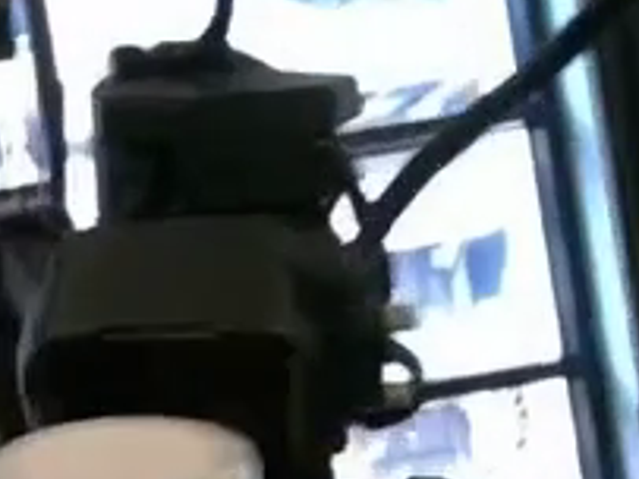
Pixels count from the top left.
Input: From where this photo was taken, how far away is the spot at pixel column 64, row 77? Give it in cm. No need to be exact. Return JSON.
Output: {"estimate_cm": 316}
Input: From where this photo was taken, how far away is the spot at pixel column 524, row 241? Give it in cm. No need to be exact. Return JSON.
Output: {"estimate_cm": 356}
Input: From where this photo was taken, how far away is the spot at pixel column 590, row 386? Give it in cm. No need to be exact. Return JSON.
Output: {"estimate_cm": 352}
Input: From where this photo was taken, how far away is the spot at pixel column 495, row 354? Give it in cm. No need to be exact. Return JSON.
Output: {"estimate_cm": 351}
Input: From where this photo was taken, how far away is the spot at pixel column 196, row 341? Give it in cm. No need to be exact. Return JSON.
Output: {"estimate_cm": 17}
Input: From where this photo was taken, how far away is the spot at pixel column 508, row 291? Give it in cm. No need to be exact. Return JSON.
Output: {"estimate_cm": 354}
